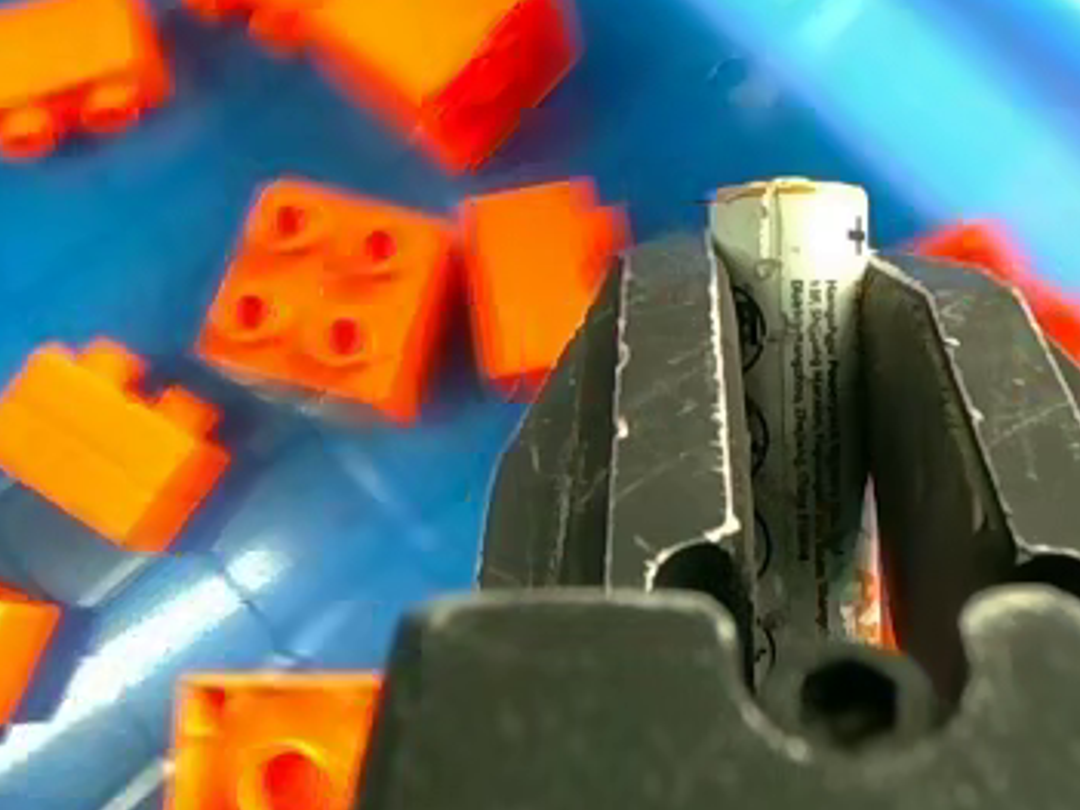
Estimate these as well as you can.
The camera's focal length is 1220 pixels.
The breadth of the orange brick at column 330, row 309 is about 3.3 cm.
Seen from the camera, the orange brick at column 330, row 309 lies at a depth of 17.8 cm.
